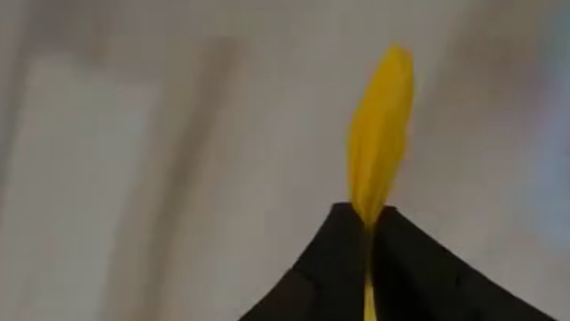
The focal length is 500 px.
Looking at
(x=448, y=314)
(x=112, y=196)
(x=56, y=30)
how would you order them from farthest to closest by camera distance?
(x=112, y=196) → (x=56, y=30) → (x=448, y=314)

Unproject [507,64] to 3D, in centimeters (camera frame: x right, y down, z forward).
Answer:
(8.4, -3.6, 18.2)

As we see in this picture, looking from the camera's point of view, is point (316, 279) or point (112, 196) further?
point (112, 196)

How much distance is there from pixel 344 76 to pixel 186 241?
93 millimetres

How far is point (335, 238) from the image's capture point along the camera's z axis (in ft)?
0.29

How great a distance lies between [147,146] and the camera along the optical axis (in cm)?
18.6

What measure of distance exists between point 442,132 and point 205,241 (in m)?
0.10

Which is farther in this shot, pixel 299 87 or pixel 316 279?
pixel 299 87

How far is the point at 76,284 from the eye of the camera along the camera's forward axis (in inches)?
8.44

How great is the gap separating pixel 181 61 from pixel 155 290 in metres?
0.10

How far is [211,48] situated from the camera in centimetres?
17.1

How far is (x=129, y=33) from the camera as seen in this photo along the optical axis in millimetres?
166

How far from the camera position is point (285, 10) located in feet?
0.55

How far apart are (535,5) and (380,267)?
5.30 inches

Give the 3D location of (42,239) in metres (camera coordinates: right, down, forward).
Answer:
(-0.094, 0.031, 0.202)

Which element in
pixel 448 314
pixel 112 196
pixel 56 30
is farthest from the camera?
pixel 112 196

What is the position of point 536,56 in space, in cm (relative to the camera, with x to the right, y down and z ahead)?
(9.5, -3.9, 18.2)

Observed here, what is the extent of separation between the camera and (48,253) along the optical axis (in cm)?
20.6

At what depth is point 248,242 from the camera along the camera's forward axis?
0.695 ft

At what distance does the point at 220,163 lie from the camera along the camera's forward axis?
0.19 m

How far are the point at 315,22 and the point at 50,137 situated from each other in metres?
0.10

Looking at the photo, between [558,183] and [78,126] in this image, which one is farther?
[558,183]

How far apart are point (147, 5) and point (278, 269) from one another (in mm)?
120
